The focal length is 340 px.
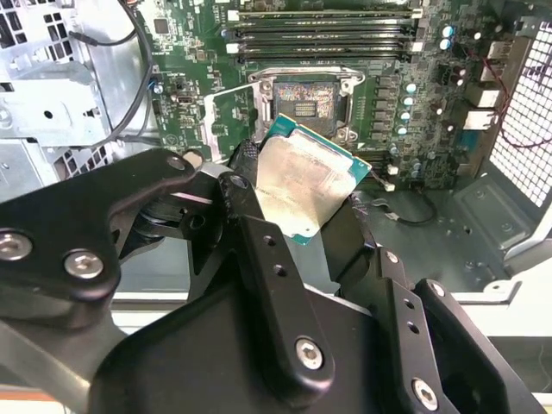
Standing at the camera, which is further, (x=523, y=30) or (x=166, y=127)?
(x=166, y=127)

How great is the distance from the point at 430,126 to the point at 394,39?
0.092m

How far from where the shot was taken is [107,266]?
63mm

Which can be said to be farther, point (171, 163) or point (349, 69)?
point (349, 69)

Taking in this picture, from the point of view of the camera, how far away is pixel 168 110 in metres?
0.323

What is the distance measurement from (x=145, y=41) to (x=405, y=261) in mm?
285

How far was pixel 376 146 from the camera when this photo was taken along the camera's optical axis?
33.8 cm

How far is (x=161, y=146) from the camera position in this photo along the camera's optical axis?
1.130ft

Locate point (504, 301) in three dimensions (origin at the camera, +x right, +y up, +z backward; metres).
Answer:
(0.168, -0.070, -0.248)

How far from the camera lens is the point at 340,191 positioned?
0.473 feet

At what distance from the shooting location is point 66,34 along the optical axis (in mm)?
289

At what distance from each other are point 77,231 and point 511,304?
28.9 centimetres

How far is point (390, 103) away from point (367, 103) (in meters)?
0.020

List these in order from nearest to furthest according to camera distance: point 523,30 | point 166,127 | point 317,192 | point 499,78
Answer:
point 317,192
point 523,30
point 499,78
point 166,127

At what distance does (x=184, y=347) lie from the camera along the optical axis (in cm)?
6.0

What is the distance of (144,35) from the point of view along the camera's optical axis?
28.0 cm

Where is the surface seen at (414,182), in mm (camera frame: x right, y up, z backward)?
(148, 24, -361)
